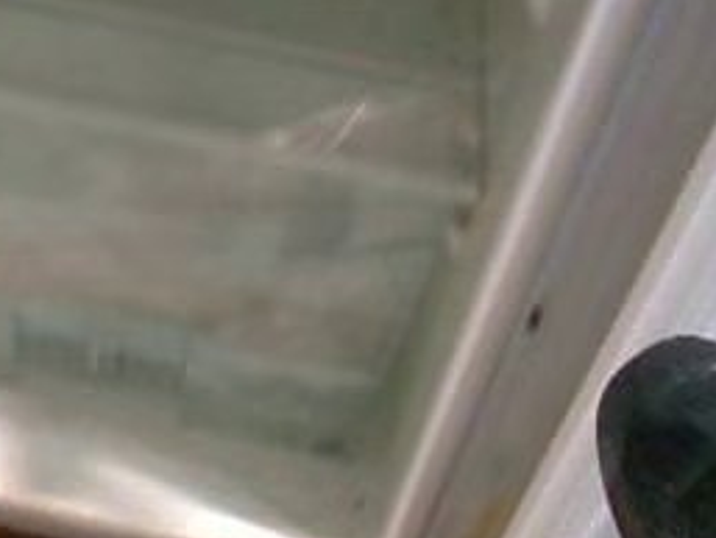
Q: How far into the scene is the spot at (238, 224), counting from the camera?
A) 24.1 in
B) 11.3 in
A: A
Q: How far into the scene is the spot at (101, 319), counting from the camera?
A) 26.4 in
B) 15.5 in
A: A
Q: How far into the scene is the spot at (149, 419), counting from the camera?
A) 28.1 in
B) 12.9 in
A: A
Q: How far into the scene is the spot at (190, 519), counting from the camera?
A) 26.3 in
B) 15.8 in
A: A
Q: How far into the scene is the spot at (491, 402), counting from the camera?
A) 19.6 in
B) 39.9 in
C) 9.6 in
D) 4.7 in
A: A
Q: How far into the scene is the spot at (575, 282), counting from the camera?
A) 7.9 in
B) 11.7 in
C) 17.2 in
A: C
